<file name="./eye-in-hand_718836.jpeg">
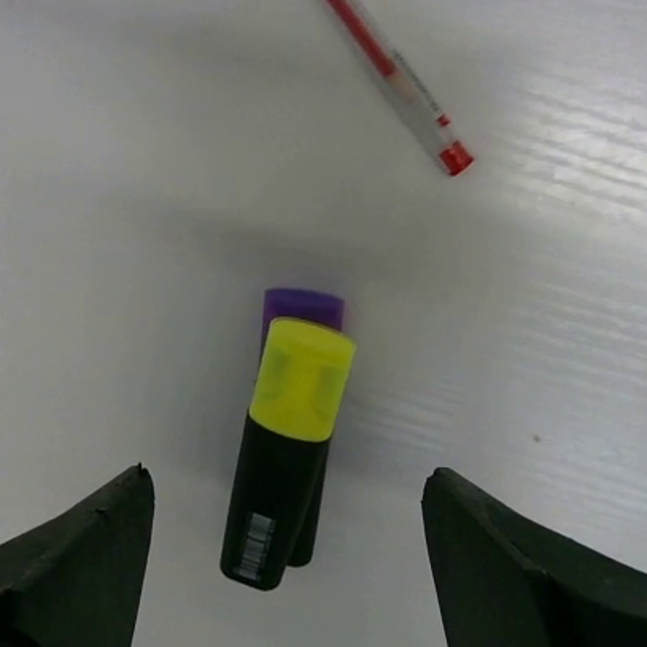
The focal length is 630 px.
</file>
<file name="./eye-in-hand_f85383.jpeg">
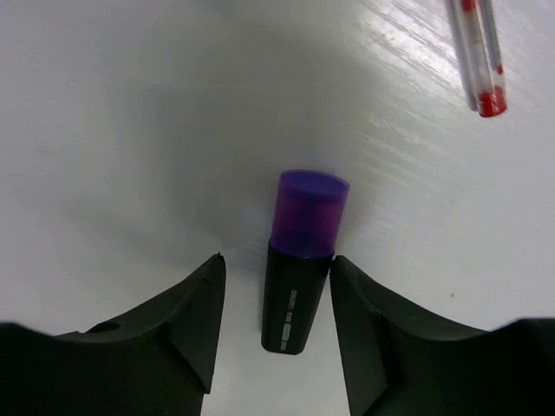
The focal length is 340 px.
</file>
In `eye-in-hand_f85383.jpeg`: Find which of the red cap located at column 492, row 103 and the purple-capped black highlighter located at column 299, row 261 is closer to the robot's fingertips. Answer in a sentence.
Between the purple-capped black highlighter located at column 299, row 261 and the red cap located at column 492, row 103, the end-of-arm tool is nearest to the purple-capped black highlighter.

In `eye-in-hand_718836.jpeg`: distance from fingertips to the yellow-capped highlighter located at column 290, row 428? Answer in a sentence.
From the end effector fingertips to the yellow-capped highlighter located at column 290, row 428 it is 4 cm.

